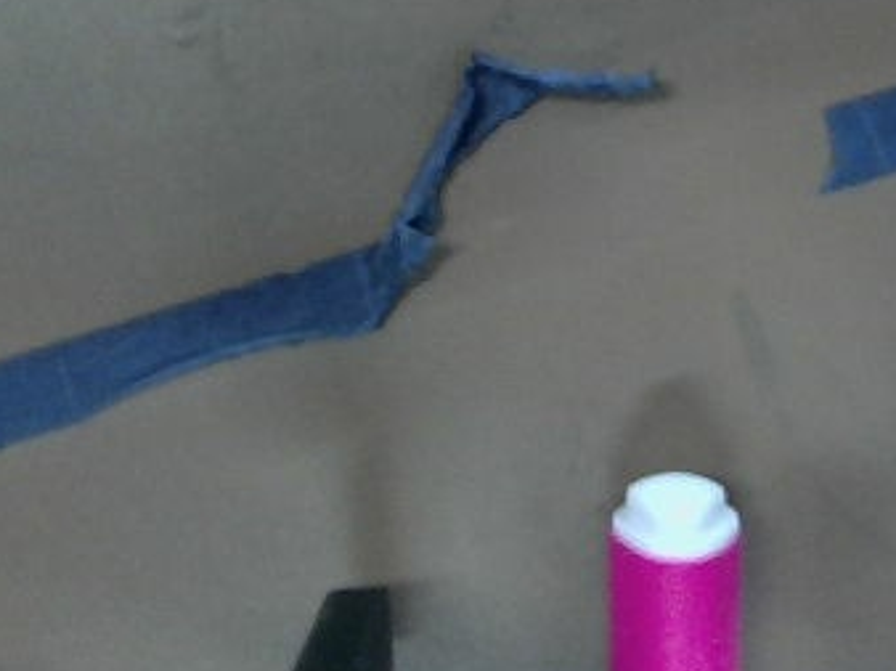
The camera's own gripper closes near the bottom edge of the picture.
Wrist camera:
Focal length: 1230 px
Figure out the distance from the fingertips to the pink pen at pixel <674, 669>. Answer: approximately 16 mm
